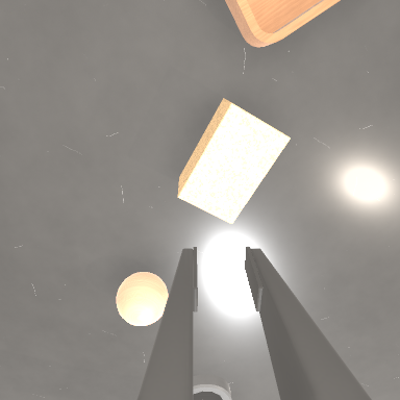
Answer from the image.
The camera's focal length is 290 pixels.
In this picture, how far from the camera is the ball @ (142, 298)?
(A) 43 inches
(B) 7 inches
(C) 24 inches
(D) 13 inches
(D)
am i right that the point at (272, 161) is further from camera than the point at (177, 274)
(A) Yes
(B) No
(A)
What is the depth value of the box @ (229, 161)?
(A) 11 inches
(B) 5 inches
(A)
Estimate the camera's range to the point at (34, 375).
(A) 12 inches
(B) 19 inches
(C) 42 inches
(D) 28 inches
(B)
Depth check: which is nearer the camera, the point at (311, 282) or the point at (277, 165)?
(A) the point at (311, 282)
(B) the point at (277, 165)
(B)
